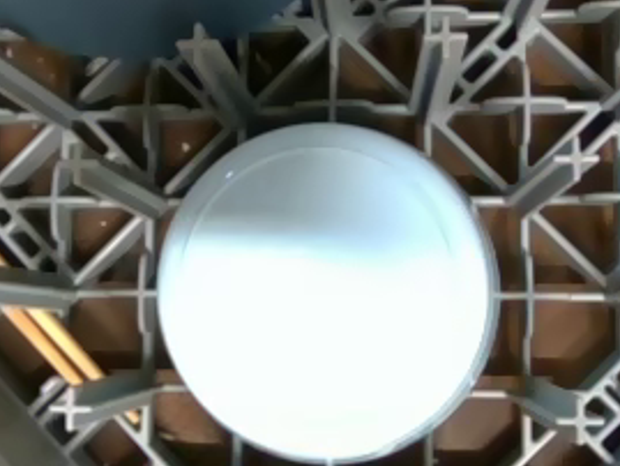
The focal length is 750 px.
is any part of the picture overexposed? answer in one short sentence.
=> yes, the lower part of the round object in the middle is blown out to bright white.
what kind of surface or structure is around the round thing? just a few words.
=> an open plastic grid with slots
Given 200 millimetres, is point <72, 132> nearer the camera than that? Answer yes or no.
=> no
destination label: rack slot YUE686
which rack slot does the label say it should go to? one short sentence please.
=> the label says it should go to rack slot YUE686.
Estimate depth: the spot near <328, 291>. [mm]
=> 219
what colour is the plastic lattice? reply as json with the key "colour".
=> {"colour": "grey"}
